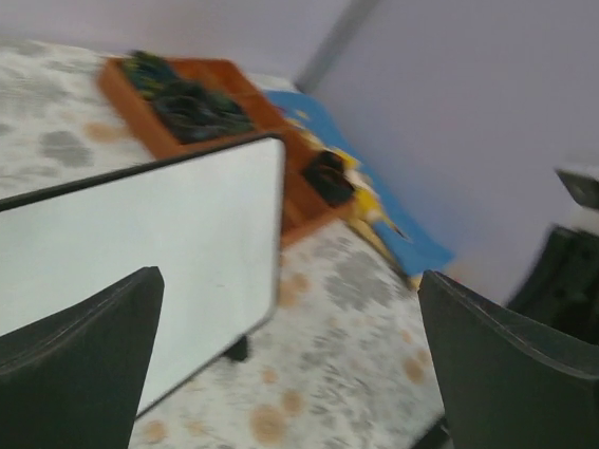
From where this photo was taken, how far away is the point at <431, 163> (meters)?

0.898 m

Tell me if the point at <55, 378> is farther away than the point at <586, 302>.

no

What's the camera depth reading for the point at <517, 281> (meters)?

0.825 m

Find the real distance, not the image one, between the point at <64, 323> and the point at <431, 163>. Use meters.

0.873 m

